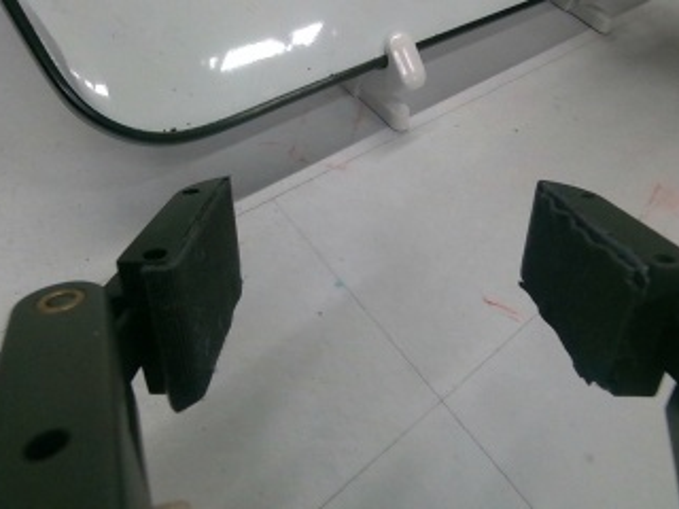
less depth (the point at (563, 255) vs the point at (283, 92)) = point at (563, 255)
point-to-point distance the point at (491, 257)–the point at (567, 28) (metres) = 0.184
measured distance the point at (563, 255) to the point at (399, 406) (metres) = 0.067
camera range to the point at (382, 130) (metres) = 0.196
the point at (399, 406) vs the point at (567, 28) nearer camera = point at (399, 406)
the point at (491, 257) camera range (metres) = 0.168
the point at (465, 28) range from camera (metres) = 0.196
